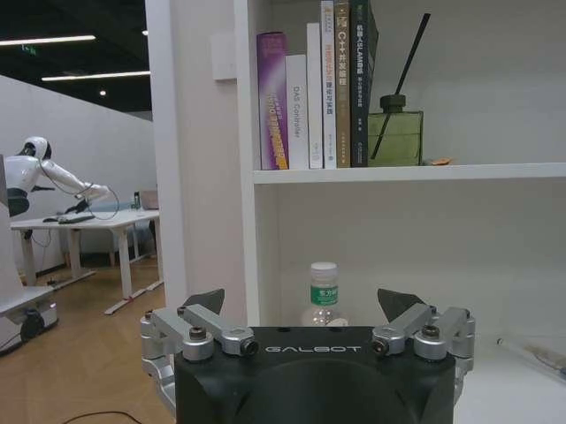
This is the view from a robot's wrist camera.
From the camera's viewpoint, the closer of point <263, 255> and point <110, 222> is point <263, 255>.
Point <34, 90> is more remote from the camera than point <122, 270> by 82 centimeters.
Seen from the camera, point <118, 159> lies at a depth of 507 centimeters.
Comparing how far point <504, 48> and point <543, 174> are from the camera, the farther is point <504, 48>.
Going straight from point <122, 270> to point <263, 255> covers 278 centimeters.
